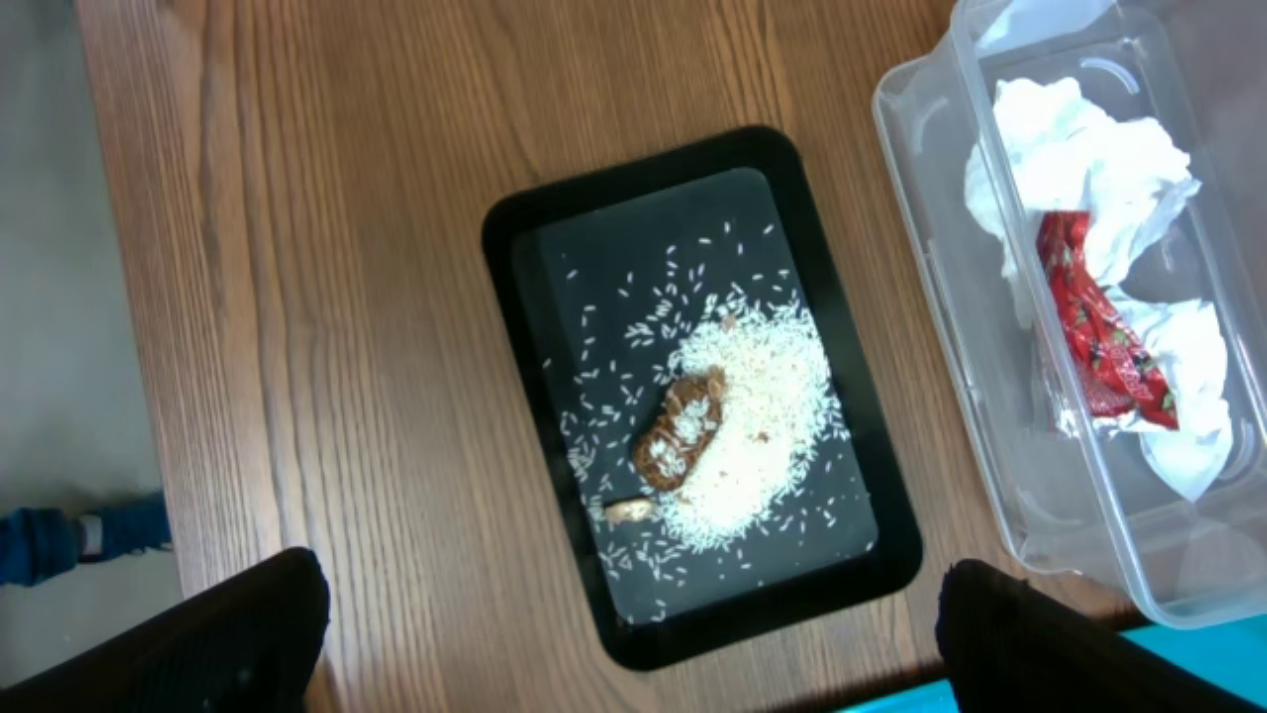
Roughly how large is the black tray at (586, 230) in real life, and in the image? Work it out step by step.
Real size: about 28.6 cm
Opposite edges: (631, 166), (772, 628)
Size in the image = sqrt((772 - 631)^2 + (628 - 166)^2) = 483 px
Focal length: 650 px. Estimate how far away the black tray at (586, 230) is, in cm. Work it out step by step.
Distance = focal length * real size / size in the image = 650 * 28.6 / 483 = 38.5 cm
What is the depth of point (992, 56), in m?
0.385
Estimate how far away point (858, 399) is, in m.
0.389
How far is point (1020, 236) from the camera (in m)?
0.304
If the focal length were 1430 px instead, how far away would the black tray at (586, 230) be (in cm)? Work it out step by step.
Distance = focal length * real size / size in the image = 1430 * 28.6 / 483 = 84.7 cm
